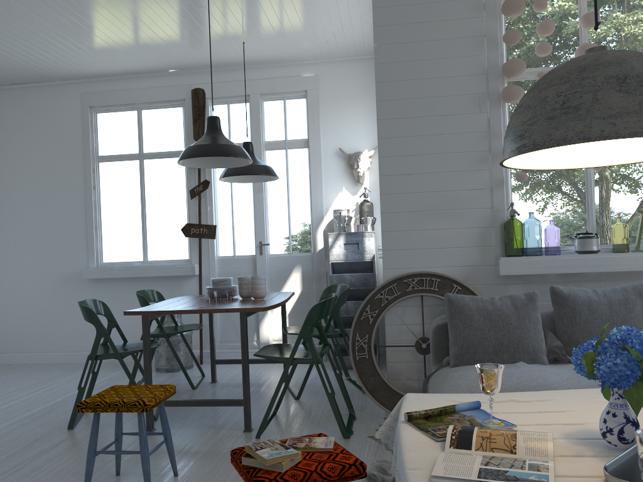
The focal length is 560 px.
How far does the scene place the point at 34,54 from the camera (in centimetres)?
628

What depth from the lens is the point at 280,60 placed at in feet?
22.3

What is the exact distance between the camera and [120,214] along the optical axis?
7.23 m

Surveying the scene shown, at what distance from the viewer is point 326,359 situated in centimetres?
679

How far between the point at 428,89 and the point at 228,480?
10.3 ft

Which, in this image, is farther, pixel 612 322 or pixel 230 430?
pixel 230 430

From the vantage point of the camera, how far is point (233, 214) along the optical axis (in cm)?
704

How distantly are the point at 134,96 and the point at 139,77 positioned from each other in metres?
0.26

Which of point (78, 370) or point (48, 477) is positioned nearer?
point (48, 477)

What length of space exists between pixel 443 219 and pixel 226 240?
3.45 m

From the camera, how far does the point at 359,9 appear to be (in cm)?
545

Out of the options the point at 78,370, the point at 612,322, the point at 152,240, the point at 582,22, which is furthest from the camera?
the point at 152,240

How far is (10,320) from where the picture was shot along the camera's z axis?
7.36 m

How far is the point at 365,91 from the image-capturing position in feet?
22.2

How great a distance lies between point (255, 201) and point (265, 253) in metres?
0.66

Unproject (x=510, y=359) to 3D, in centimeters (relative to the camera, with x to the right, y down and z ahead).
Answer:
(123, 71, 361)

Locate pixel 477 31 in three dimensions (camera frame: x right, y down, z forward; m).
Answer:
(1.21, -1.71, 4.31)

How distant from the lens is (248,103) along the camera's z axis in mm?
7010

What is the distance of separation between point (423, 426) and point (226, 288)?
3.37 meters

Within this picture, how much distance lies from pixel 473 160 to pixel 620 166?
1107 mm

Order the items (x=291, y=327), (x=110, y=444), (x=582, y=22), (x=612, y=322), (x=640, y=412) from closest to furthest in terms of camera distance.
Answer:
(x=640, y=412) → (x=110, y=444) → (x=612, y=322) → (x=582, y=22) → (x=291, y=327)

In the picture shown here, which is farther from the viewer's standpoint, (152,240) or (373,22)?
(152,240)

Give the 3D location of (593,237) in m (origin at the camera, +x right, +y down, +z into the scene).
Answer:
(2.00, -0.10, 4.08)
